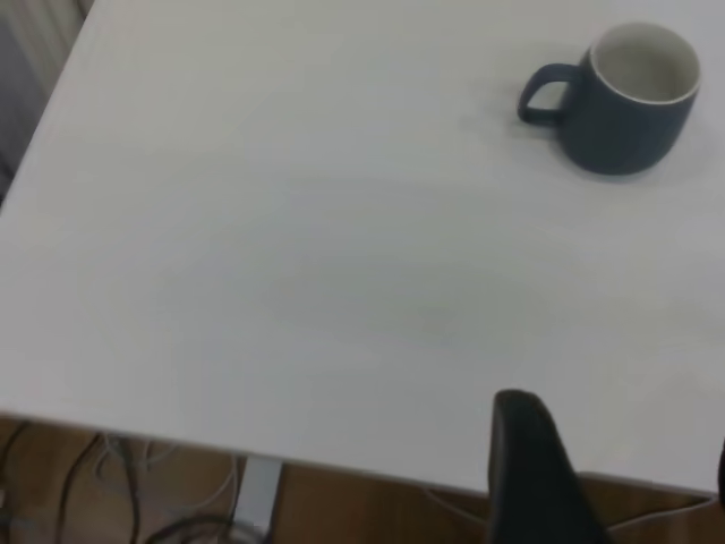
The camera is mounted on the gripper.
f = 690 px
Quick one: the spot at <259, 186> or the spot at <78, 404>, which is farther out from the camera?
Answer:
The spot at <259, 186> is further away.
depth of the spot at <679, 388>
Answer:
Roughly 47.7cm from the viewpoint.
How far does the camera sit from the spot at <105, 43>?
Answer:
60.3cm from the camera.
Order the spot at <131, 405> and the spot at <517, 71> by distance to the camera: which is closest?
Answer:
The closer one is the spot at <131, 405>.
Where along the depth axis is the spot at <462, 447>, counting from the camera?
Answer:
Around 45.6cm.
